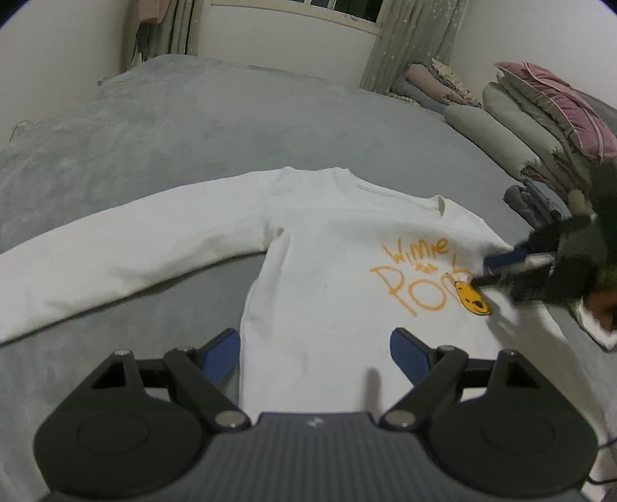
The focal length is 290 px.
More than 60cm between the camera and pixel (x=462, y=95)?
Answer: yes
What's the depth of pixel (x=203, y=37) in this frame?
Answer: approximately 156.1cm
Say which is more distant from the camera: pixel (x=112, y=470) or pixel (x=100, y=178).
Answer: pixel (x=100, y=178)
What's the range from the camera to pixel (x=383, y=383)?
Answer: approximately 17.5cm
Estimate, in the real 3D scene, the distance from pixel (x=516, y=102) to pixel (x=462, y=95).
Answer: approximately 82.1cm
